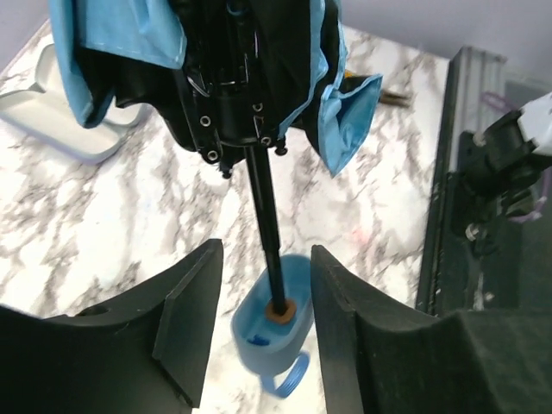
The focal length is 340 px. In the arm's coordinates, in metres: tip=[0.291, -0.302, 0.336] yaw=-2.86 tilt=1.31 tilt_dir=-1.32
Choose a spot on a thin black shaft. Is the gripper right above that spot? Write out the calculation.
Thin black shaft: at (263, 207)
Spot straight below the gripper: (263, 253)
Gap right in the picture: about -0.003 m
Gap up in the picture: about 0.005 m
Picture right, in the arm's axes = (cos(yaw), sin(yaw)) = (cos(-2.86), sin(-2.86)) = (-0.961, -0.278)
Picture up, in the arm's axes = (-sin(yaw), cos(yaw)) = (0.278, -0.961)
Move = gap right * picture right + gap up * picture up = -0.003 * (-0.961, -0.278) + 0.005 * (0.278, -0.961) = (0.004, -0.004) m
Target = tip + move = (0.291, -0.302) + (0.004, -0.004) = (0.295, -0.306) m
Distance to move = sqrt(0.004^2 + (-0.004)^2) = 0.006 m
Lined up (within 0.02 m)? 0.006 < 0.02, so yes
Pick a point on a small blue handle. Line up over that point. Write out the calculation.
Small blue handle: at (260, 340)
Spot straight below the gripper: (263, 253)
Gap right in the picture: about -0.001 m
Gap up in the picture: about -0.035 m
Picture right, in the arm's axes = (cos(yaw), sin(yaw)) = (cos(-2.86), sin(-2.86)) = (-0.961, -0.278)
Picture up, in the arm's axes = (-sin(yaw), cos(yaw)) = (0.278, -0.961)
Move = gap right * picture right + gap up * picture up = -0.001 * (-0.961, -0.278) + (-0.035) * (0.278, -0.961) = (-0.009, 0.034) m
Target = tip + move = (0.291, -0.302) + (-0.009, 0.034) = (0.282, -0.268) m
Distance to move = sqrt((-0.009)^2 + 0.034^2) = 0.035 m
Lined up to begin with (within 0.02 m)? 0.035 >= 0.02, so no
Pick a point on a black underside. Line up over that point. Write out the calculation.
Black underside: at (233, 78)
Spot straight below the gripper: (263, 253)
Gap right in the picture: about -0.012 m
Gap up in the picture: about 0.016 m
Picture right, in the arm's axes = (cos(yaw), sin(yaw)) = (cos(-2.86), sin(-2.86)) = (-0.961, -0.278)
Picture up, in the arm's axes = (-sin(yaw), cos(yaw)) = (0.278, -0.961)
Move = gap right * picture right + gap up * picture up = -0.012 * (-0.961, -0.278) + 0.016 * (0.278, -0.961) = (0.016, -0.012) m
Target = tip + move = (0.291, -0.302) + (0.016, -0.012) = (0.307, -0.314) m
Distance to move = sqrt(0.016^2 + (-0.012)^2) = 0.02000 m
Lined up to begin with (within 0.02 m)? 0.02000 >= 0.02, so no
